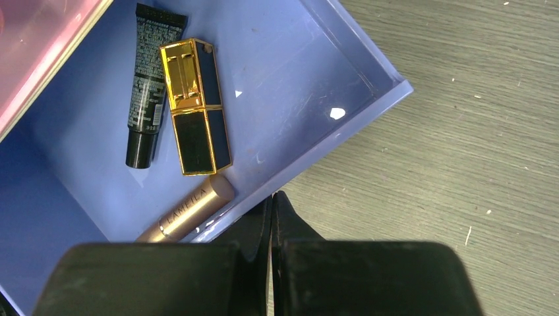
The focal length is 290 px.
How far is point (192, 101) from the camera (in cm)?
15.7
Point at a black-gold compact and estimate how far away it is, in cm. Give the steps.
Pixel: (187, 55)
Opposite edges: (185, 40), (207, 173)
Size in the image = sqrt((207 - 185)^2 + (173 - 40)^2) = 135 px
True size ≈ 7.4 cm
Depth = focal length * true size / size in the image = 290 * 7.4 / 135 = 15.9 cm
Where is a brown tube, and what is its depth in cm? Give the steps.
Pixel: (212, 194)
Opposite edges: (178, 206), (195, 228)
Size in the image = sqrt((195 - 178)^2 + (228 - 206)^2) = 28 px
True size ≈ 1.7 cm
Depth = focal length * true size / size in the image = 290 * 1.7 / 28 = 17.6 cm
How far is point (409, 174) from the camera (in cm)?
23.4
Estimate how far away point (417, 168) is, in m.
0.232
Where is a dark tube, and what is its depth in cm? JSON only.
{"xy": [161, 24], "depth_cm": 16.5}
